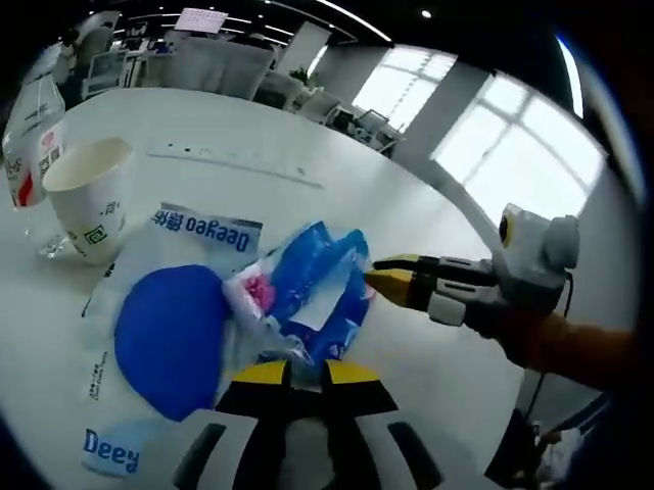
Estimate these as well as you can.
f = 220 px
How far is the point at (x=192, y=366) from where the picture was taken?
11.0cm
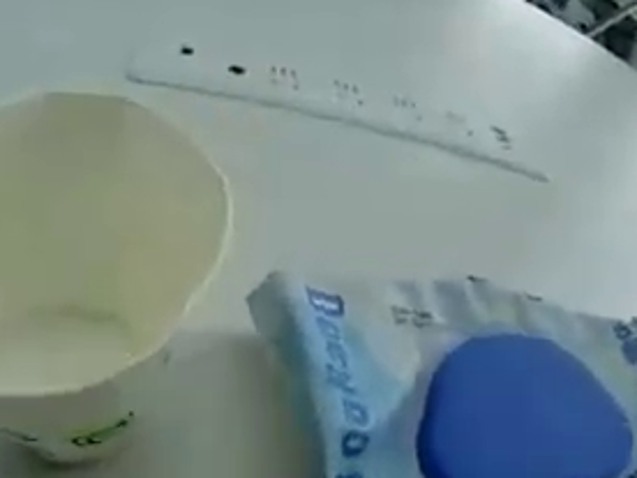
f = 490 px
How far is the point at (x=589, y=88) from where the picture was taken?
42.4cm
